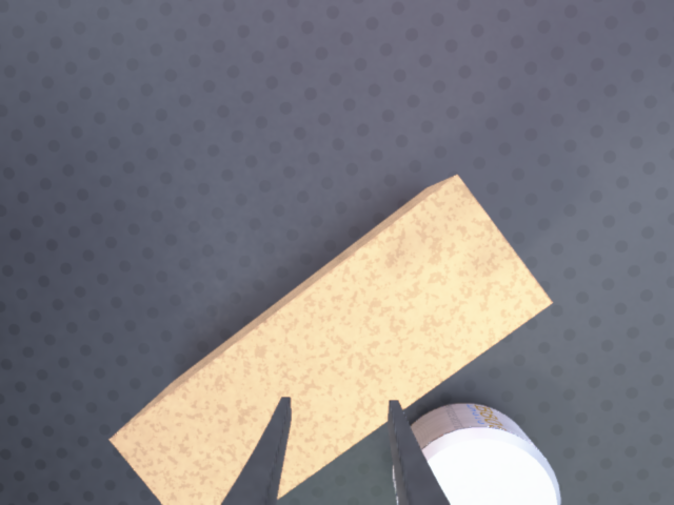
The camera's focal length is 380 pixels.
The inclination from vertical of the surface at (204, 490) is 90 deg.
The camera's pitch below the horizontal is 85 deg.
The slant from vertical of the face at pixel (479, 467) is 90 deg.
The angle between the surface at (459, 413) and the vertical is 0 deg.
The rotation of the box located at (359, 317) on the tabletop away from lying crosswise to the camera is 38 deg.
